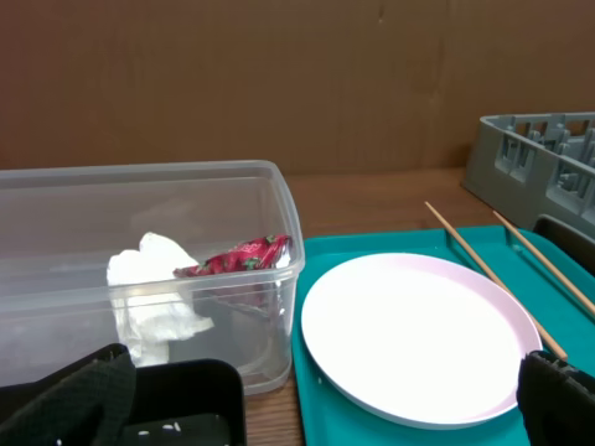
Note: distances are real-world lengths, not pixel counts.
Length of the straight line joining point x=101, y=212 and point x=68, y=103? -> 24.2 cm
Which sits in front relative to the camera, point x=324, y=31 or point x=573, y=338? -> point x=573, y=338
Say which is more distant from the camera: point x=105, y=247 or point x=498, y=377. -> point x=105, y=247
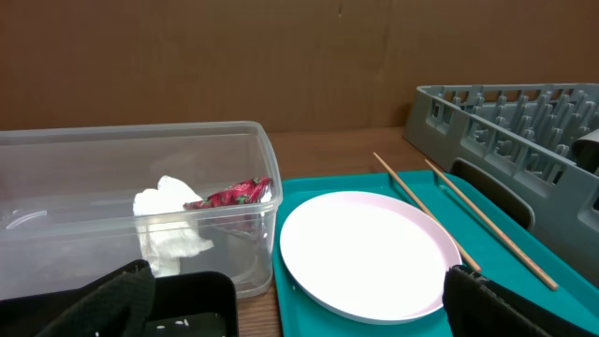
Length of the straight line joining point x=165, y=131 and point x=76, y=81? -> 28.6 cm
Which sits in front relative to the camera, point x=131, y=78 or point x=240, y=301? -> point x=240, y=301
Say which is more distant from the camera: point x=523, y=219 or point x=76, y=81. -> point x=76, y=81
